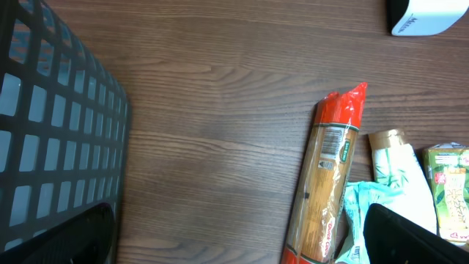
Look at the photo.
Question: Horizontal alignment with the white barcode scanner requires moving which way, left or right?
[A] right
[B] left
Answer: [A] right

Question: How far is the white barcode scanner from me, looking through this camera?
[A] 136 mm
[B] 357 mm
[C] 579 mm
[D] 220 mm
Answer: [B] 357 mm

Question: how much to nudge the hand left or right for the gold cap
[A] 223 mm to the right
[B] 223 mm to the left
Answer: [A] 223 mm to the right

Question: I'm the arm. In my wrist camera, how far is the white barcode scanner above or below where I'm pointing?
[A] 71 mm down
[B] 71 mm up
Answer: [B] 71 mm up

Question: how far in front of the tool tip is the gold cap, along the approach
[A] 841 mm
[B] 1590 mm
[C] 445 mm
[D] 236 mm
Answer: [D] 236 mm

